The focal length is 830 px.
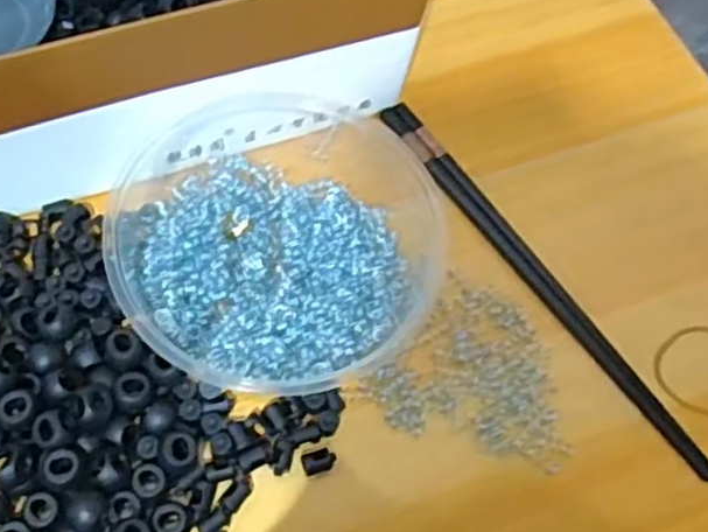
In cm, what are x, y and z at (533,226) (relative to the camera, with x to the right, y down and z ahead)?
(9.0, -1.9, 43.3)

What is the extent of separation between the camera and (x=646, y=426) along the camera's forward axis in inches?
15.61

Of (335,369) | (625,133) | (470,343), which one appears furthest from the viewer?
(625,133)

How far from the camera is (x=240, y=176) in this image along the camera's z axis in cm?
40.3

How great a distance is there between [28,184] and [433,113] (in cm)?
22.3

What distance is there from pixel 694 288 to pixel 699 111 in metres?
0.114

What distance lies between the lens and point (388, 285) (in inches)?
14.85

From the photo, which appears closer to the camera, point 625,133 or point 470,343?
point 470,343

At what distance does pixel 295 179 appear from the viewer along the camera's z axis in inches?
17.28

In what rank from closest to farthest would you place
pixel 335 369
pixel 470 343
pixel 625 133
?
pixel 335 369
pixel 470 343
pixel 625 133

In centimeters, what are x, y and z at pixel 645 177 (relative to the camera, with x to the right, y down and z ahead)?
(15.4, -4.7, 46.4)

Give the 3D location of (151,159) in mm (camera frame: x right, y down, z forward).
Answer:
(-103, -54, 412)

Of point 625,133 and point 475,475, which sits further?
point 625,133

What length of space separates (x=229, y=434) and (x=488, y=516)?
119 millimetres

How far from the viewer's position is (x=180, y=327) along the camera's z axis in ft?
1.155

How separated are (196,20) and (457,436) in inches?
8.77

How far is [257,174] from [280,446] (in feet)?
0.440

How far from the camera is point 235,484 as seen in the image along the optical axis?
0.349 meters

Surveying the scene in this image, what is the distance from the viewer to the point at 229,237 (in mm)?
381

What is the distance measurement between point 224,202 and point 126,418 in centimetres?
11.0

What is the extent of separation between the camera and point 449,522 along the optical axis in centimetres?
36.6

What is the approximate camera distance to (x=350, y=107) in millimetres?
441
